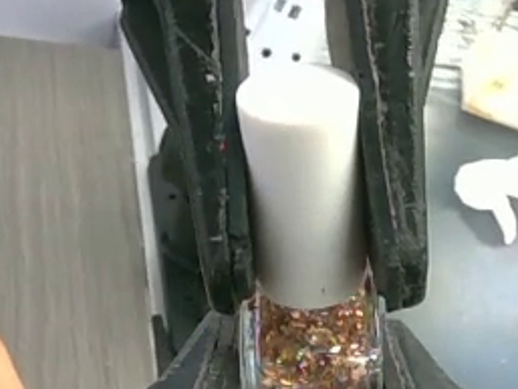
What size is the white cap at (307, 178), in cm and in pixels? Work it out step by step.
Physical span ~ 3.3 cm
Edges: (294, 67), (322, 307)
Span in pixels = sqrt((322 - 294)**2 + (307 - 67)**2) = 242 px
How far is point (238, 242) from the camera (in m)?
0.101
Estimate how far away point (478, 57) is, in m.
0.864
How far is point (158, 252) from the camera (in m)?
0.584
